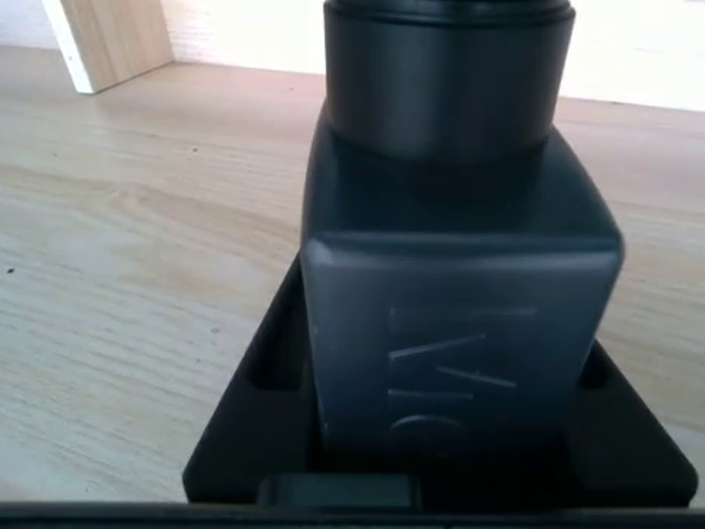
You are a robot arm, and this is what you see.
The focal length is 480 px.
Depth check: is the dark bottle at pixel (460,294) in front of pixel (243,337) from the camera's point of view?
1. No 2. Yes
2
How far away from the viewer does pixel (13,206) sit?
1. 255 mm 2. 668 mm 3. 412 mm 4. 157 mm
1
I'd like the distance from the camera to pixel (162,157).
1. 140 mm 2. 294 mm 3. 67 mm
2
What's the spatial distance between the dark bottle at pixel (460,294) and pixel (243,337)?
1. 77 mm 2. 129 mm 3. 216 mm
2
